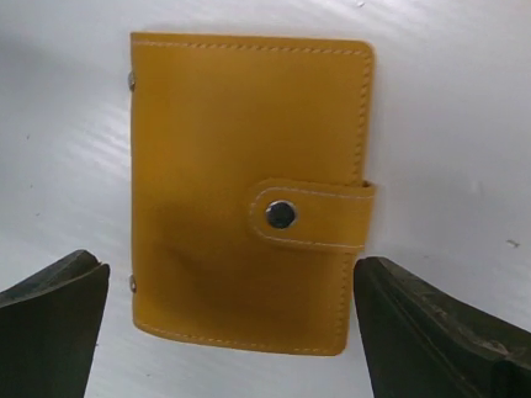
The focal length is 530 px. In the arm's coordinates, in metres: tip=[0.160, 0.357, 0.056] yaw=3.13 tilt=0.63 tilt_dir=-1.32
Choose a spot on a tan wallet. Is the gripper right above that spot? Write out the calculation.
Tan wallet: at (254, 195)
Spot straight below the gripper: (244, 234)
Error right in the picture ≈ 0.003 m
Error up in the picture ≈ 0.014 m
Picture right, in the arm's axes = (cos(yaw), sin(yaw)) = (cos(3.13), sin(3.13)) = (-1.000, 0.012)
Picture up, in the arm's axes = (-sin(yaw), cos(yaw)) = (-0.012, -1.000)
Move = error right · picture right + error up · picture up = 0.003 · (-1.000, 0.012) + 0.014 · (-0.012, -1.000) = (-0.003, -0.014) m
New position = tip + move = (0.160, 0.357) + (-0.003, -0.014) = (0.157, 0.343) m
Distance to move = √((-0.003)² + (-0.014)²) = 0.014 m
Lined up (within 0.02 m)? 0.014 < 0.02, so yes
